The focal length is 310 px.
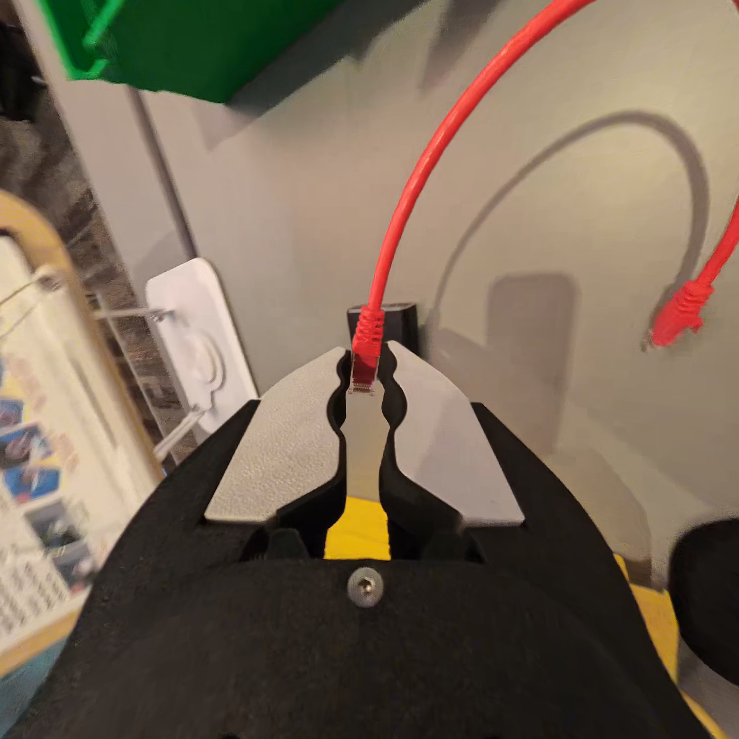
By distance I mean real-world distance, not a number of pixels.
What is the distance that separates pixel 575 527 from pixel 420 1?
0.860ft

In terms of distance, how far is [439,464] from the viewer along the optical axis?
7.5 centimetres

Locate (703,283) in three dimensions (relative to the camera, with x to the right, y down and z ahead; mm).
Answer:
(151, -39, 140)

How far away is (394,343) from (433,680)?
9.7 centimetres

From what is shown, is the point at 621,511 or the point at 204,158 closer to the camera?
the point at 621,511

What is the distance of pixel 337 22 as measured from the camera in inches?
7.78

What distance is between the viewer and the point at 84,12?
0.639 feet

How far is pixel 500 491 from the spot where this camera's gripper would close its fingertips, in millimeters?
89

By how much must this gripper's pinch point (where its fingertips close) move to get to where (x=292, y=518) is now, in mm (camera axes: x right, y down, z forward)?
(-15, 40, -79)

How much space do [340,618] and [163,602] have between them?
2.9 cm

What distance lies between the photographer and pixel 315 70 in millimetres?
214

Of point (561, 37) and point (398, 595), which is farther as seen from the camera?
point (561, 37)

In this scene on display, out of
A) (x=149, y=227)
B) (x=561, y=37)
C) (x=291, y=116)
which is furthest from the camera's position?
(x=149, y=227)

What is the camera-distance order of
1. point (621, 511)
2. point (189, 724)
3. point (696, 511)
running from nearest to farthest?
point (189, 724) → point (696, 511) → point (621, 511)

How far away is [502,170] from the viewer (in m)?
0.18

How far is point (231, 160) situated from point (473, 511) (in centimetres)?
33.6

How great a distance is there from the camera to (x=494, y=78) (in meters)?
0.09

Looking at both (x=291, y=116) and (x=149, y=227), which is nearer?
(x=291, y=116)

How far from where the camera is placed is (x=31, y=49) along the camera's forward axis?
157.7 centimetres

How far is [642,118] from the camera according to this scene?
14.6cm

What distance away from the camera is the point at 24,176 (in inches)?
83.52

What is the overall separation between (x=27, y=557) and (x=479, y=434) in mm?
350

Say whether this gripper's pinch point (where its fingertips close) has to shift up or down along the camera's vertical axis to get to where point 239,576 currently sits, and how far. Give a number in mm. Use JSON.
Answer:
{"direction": "down", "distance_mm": 42}

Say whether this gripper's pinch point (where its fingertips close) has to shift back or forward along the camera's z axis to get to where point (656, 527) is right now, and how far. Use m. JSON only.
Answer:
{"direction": "forward", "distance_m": 0.058}

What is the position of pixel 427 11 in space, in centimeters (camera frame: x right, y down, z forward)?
(3.2, -20.0, 17.3)

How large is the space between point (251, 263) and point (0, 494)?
0.853 feet

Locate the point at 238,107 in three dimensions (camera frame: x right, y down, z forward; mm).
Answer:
(-108, -216, 255)
